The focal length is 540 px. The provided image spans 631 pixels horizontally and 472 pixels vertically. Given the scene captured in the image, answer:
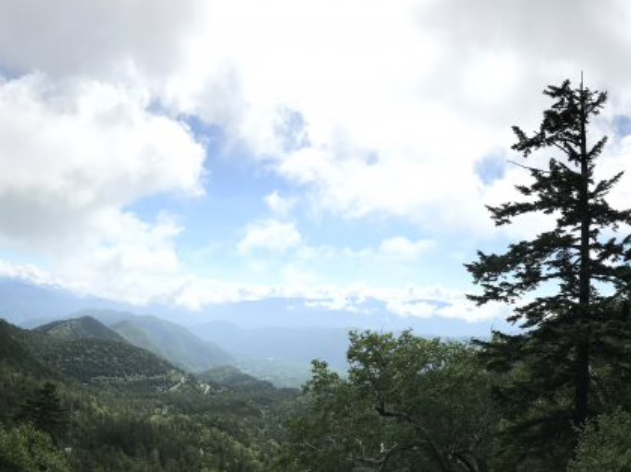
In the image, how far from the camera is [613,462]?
16.2 metres

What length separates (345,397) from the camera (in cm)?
2450

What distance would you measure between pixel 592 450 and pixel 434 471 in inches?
447

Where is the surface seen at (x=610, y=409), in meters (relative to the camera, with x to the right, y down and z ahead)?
(9.64, 6.28, 24.09)

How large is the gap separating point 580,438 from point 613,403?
601 cm

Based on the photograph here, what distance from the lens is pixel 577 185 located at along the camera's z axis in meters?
20.3

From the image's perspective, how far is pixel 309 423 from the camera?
25037 mm

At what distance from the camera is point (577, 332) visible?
19.3 m

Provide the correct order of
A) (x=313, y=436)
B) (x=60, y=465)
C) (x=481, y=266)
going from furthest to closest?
(x=60, y=465) > (x=313, y=436) > (x=481, y=266)

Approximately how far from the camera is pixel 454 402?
84.4 feet

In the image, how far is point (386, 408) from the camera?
2496cm

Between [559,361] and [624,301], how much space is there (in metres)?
2.64

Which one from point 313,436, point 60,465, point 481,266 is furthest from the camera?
point 60,465

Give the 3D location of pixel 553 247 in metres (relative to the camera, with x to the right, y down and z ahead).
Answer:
(6.59, 0.33, 20.06)

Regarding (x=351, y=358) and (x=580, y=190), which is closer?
(x=580, y=190)

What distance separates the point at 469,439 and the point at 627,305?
8.47 metres

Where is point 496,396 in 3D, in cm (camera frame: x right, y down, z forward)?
(524, 530, 2076)

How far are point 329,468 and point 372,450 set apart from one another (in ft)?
7.17

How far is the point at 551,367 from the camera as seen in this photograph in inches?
817

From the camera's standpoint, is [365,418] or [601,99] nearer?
[601,99]

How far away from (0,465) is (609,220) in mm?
43505

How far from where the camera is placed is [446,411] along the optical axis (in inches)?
986

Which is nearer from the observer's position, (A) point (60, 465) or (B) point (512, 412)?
(B) point (512, 412)
